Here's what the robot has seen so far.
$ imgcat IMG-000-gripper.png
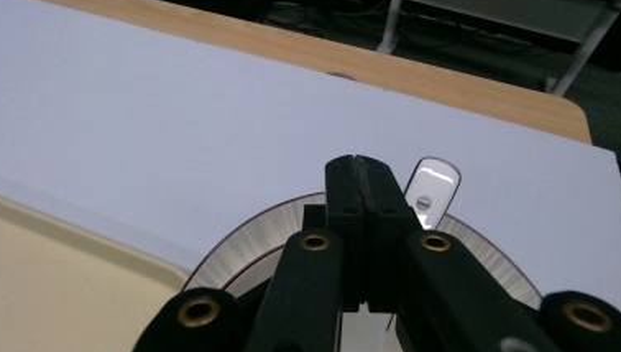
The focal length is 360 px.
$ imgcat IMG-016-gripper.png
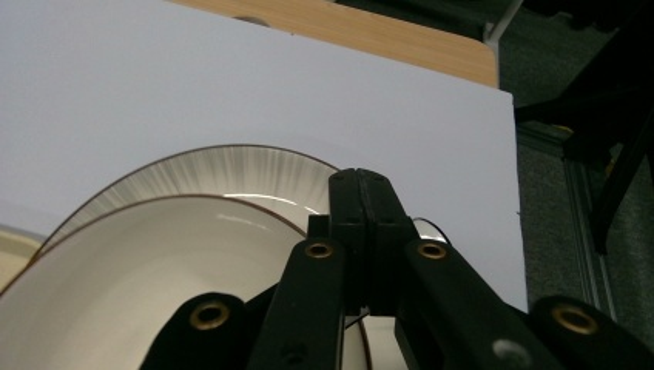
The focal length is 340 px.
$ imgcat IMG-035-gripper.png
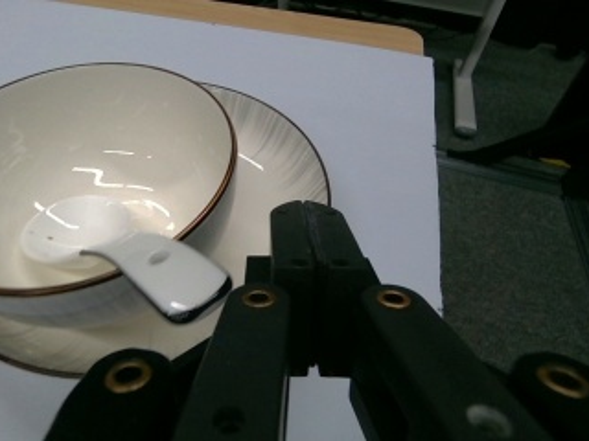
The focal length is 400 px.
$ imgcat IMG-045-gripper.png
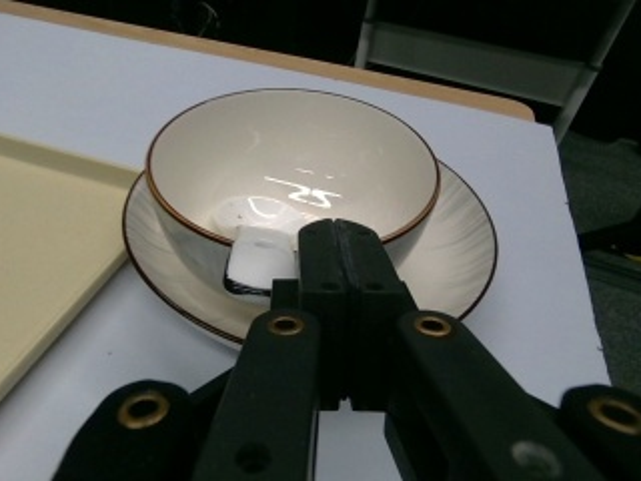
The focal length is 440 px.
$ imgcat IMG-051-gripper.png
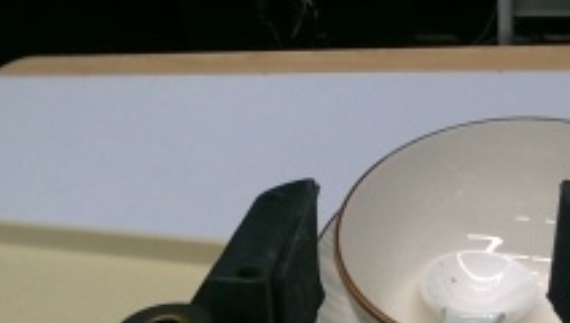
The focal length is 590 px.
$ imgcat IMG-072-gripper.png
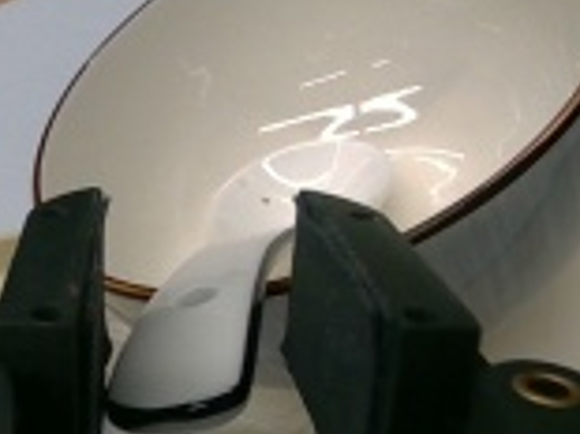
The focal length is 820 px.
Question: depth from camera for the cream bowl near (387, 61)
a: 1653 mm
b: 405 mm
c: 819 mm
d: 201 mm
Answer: d

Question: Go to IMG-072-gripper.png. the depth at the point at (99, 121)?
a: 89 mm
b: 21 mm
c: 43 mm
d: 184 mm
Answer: d

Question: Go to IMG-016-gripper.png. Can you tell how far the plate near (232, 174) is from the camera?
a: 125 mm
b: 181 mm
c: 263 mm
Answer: b

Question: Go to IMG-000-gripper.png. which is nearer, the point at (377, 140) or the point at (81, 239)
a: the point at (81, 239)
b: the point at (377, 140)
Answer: a

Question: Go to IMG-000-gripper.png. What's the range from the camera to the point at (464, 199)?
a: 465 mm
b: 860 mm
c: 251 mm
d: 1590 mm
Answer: c

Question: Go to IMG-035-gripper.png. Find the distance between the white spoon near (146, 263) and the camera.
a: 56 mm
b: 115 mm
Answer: b

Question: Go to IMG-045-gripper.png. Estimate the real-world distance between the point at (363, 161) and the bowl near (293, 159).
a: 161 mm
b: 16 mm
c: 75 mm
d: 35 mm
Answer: d

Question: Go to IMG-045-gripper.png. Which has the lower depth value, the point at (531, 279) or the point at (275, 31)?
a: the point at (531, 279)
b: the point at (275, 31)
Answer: a

